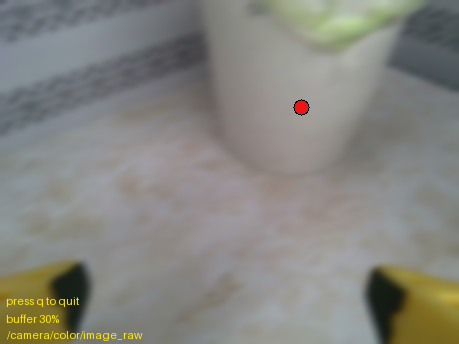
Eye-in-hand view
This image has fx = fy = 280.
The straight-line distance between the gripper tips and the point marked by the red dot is 28.4 centimeters.
